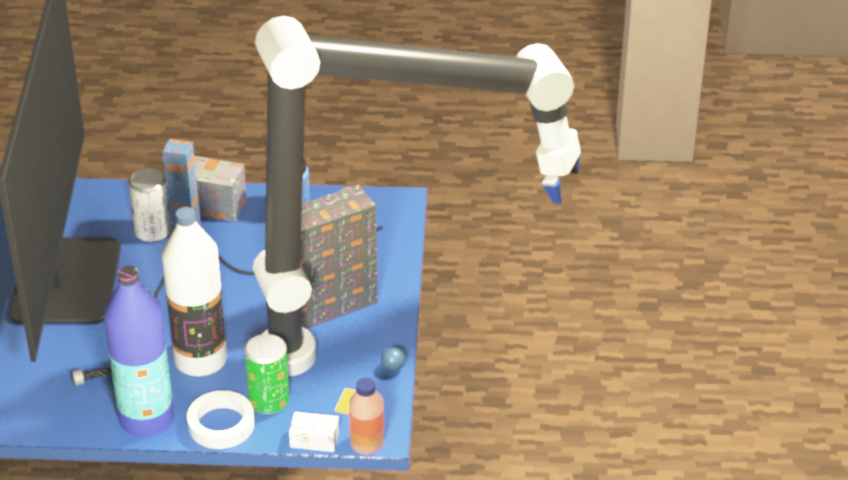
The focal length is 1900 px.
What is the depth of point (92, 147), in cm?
471.6
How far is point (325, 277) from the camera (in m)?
3.161
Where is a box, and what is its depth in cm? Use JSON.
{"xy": [180, 178], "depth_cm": 331.3}
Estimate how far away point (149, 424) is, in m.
3.003
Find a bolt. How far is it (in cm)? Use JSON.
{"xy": [88, 375], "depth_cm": 310.3}
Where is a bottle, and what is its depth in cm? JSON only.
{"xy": [138, 357], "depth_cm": 290.7}
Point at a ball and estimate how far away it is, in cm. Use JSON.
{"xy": [392, 359], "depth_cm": 310.7}
